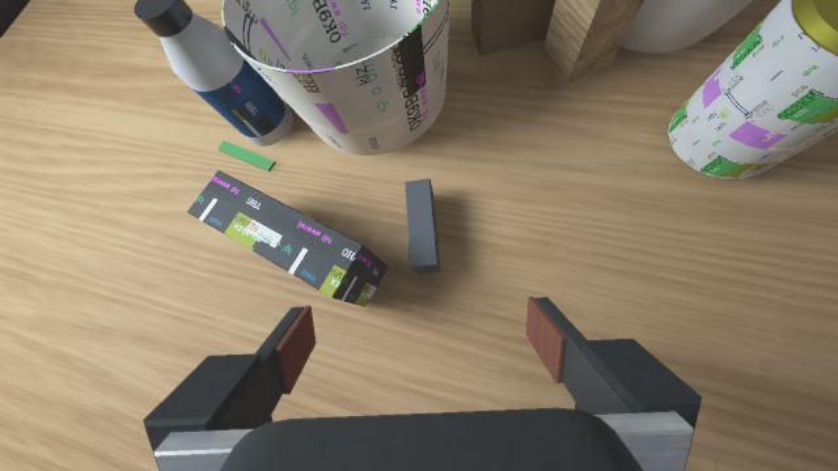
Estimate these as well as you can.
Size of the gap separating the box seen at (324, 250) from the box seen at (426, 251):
2.2 cm
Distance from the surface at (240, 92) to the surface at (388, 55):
14.2 cm
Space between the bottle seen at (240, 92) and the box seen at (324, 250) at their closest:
6.6 cm
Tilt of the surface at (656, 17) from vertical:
9 deg
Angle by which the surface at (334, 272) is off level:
0 deg
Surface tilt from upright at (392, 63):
6 deg
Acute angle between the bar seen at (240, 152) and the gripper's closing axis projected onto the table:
28 deg
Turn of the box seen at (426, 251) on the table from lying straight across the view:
86 deg
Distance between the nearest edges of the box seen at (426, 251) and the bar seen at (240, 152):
14.1 cm
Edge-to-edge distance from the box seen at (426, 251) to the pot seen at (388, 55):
4.8 cm
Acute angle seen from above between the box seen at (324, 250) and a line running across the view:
29 deg
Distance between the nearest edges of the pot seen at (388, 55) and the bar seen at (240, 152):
4.9 cm
